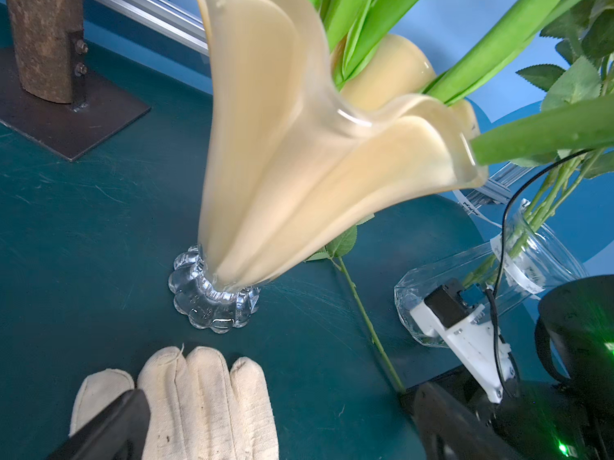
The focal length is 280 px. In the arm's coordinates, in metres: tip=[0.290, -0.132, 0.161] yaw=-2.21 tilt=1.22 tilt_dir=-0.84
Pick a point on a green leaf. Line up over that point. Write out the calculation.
Green leaf: pixel (576, 87)
Spot straight below the gripper: (188, 432)
Gap right in the image ≈ 0.212 m
Gap up in the image ≈ 0.207 m
Image right, in the arm's axes = (cos(yaw), sin(yaw)) = (cos(-2.21), sin(-2.21)) = (-0.597, -0.803)
Image up, in the arm's axes = (-sin(yaw), cos(yaw)) = (0.803, -0.597)
Move = gap right * image right + gap up * image up = 0.212 * (-0.597, -0.803) + 0.207 * (0.803, -0.597) = (0.040, -0.294) m
New position = tip + move = (0.290, -0.132) + (0.040, -0.294) = (0.330, -0.426) m
Length of the move = sqrt(0.040^2 + (-0.294)^2) = 0.297 m
Lined up before the move (within 0.02 m)? 0.297 >= 0.02, so no
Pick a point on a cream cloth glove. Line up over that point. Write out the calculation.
Cream cloth glove: pixel (213, 421)
Spot straight below the gripper: (188, 432)
Gap right in the image ≈ 0.017 m
Gap up in the image ≈ 0.008 m
Image right, in the arm's axes = (cos(yaw), sin(yaw)) = (cos(-2.21), sin(-2.21)) = (-0.597, -0.803)
Image up, in the arm's axes = (-sin(yaw), cos(yaw)) = (0.803, -0.597)
Move = gap right * image right + gap up * image up = 0.017 * (-0.597, -0.803) + 0.008 * (0.803, -0.597) = (-0.004, -0.018) m
New position = tip + move = (0.290, -0.132) + (-0.004, -0.018) = (0.286, -0.150) m
Length of the move = sqrt((-0.004)^2 + (-0.018)^2) = 0.018 m
Lined up before the move (within 0.02 m)? 0.018 < 0.02, so yes
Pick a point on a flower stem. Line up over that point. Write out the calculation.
Flower stem: pixel (341, 266)
Spot straight below the gripper: (188, 432)
Gap right in the image ≈ 0.165 m
Gap up in the image ≈ 0.179 m
Image right, in the arm's axes = (cos(yaw), sin(yaw)) = (cos(-2.21), sin(-2.21)) = (-0.597, -0.803)
Image up, in the arm's axes = (-sin(yaw), cos(yaw)) = (0.803, -0.597)
Move = gap right * image right + gap up * image up = 0.165 * (-0.597, -0.803) + 0.179 * (0.803, -0.597) = (0.045, -0.239) m
New position = tip + move = (0.290, -0.132) + (0.045, -0.239) = (0.335, -0.371) m
Length of the move = sqrt(0.045^2 + (-0.239)^2) = 0.243 m
Lined up before the move (within 0.02 m)? 0.243 >= 0.02, so no
